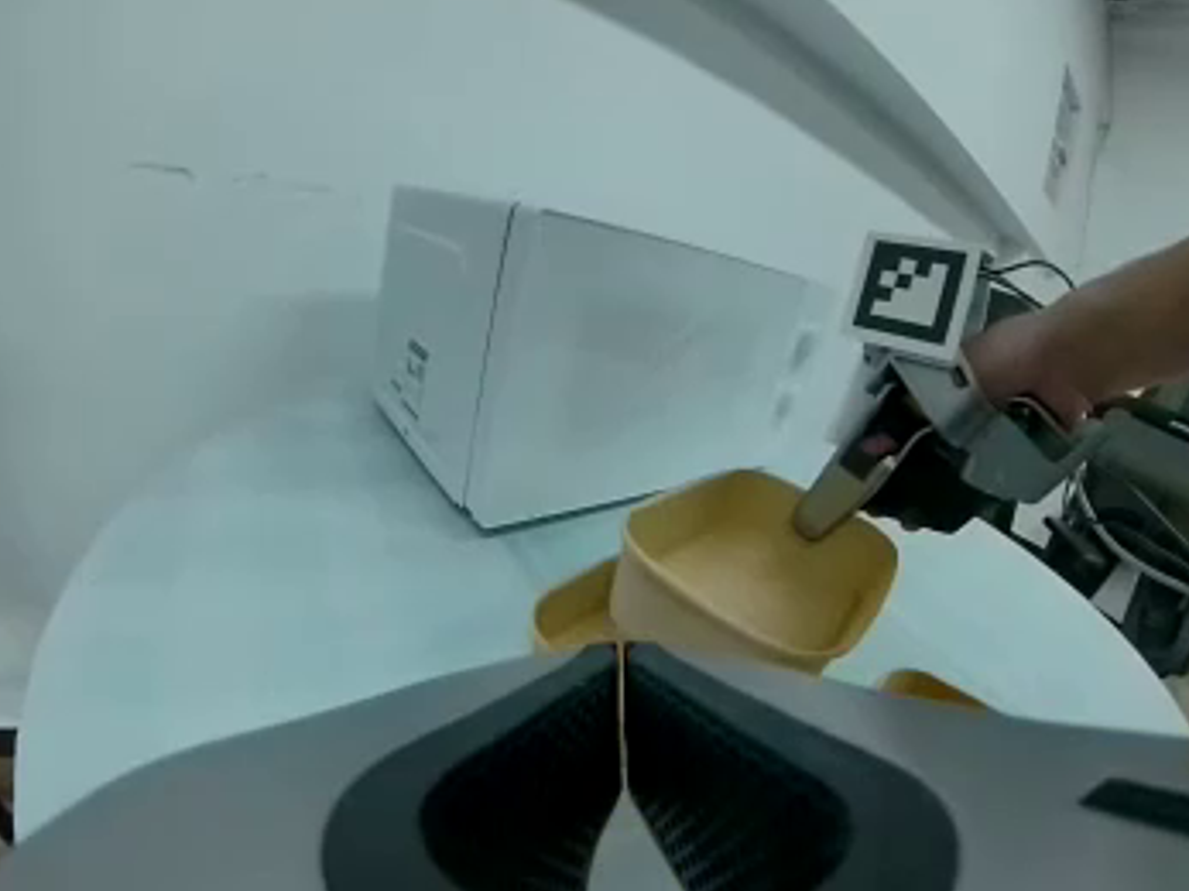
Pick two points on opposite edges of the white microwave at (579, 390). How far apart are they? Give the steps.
Real size ≈ 23.7 cm
Endpoints: (548, 517), (619, 231)
Size in the image = √((619 − 548)² + (517 − 231)²) = 295 px
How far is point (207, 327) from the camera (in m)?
0.547
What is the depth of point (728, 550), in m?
0.322
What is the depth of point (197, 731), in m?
0.184
